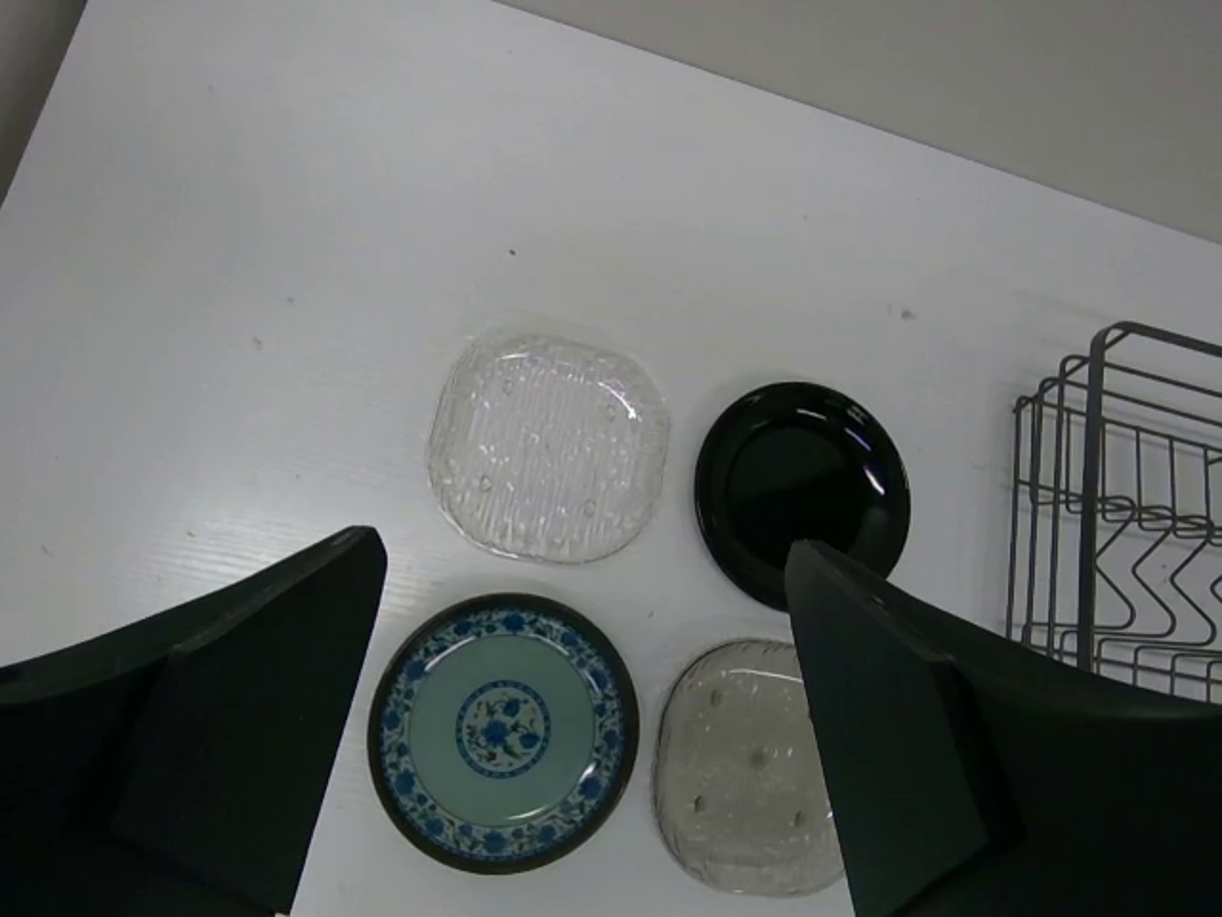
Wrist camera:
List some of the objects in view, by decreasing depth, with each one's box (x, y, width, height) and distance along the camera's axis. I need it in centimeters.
- black wire dish rack: [1006, 323, 216, 380], 54.3 cm
- black plate: [695, 382, 216, 227], 49.3 cm
- clear glass plate: [430, 332, 238, 232], 46.6 cm
- clear glass plate: [653, 640, 189, 256], 45.1 cm
- blue floral plate: [369, 594, 269, 281], 42.7 cm

